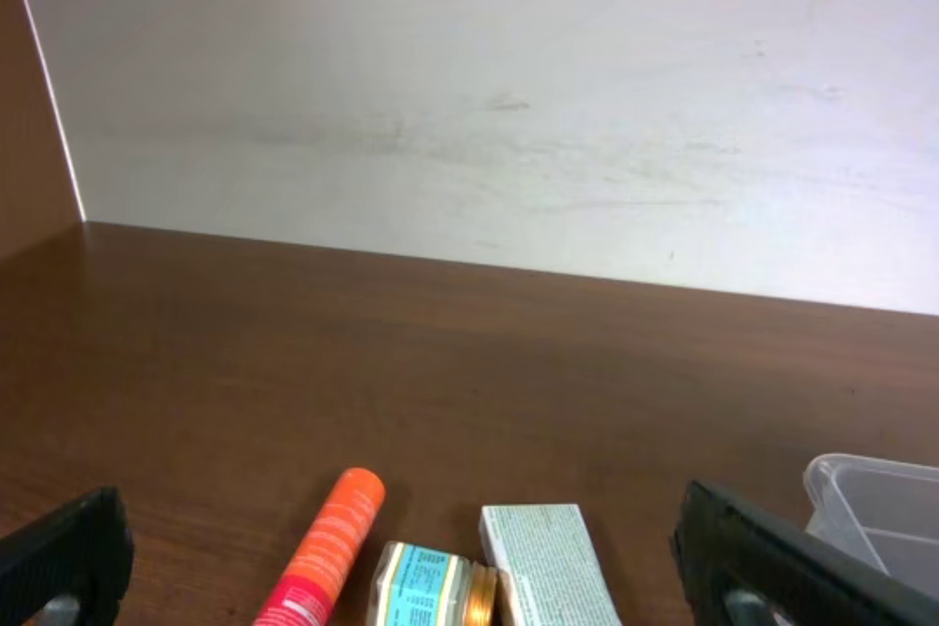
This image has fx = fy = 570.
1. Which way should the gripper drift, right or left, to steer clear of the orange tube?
right
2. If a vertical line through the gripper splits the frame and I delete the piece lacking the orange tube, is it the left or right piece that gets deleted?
right
